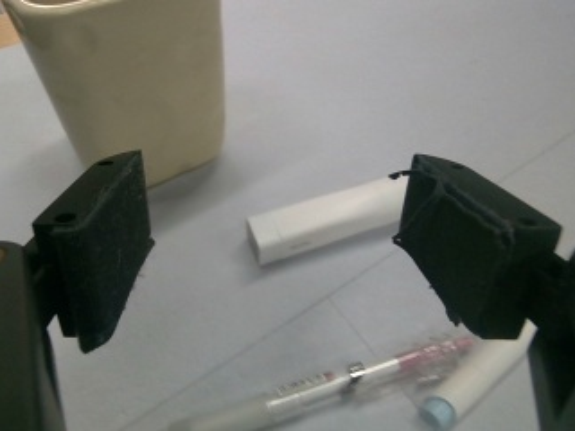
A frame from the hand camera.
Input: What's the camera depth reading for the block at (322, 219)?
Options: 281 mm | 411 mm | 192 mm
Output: 192 mm
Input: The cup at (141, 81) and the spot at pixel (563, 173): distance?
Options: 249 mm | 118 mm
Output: 249 mm
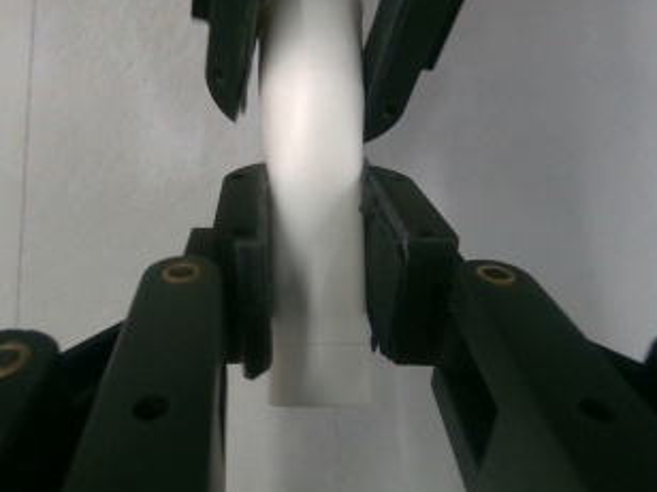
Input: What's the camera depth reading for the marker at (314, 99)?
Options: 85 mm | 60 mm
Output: 85 mm
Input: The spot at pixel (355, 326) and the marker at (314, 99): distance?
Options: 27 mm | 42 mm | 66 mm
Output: 42 mm
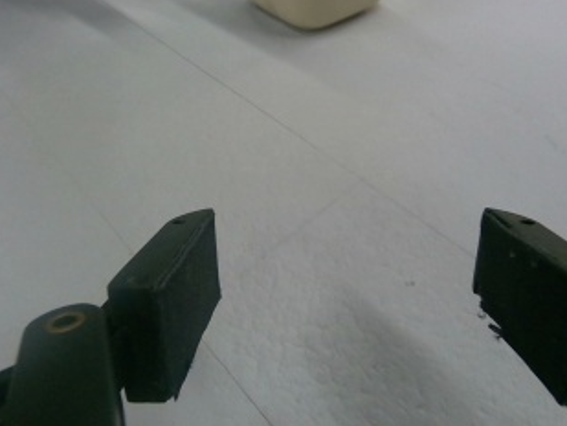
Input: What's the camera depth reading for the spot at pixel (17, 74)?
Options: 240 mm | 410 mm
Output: 240 mm
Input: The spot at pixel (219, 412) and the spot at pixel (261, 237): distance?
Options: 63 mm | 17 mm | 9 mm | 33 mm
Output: 63 mm
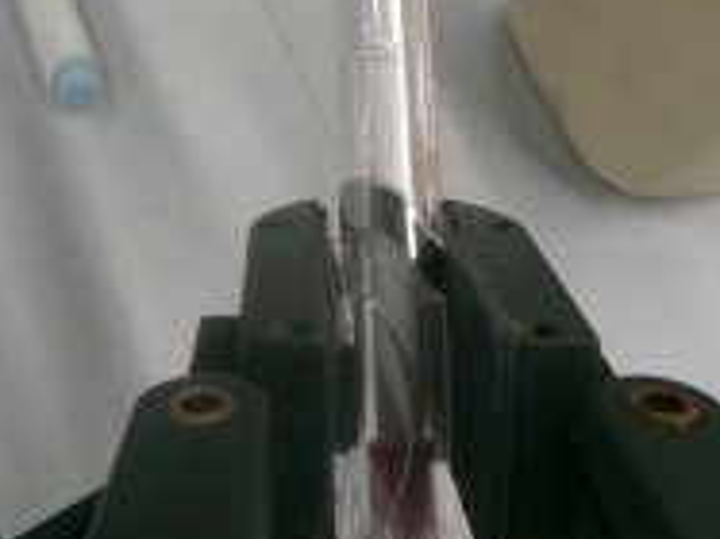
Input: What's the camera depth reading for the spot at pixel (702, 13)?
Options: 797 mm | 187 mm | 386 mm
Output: 187 mm
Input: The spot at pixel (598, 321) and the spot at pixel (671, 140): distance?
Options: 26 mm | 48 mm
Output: 48 mm
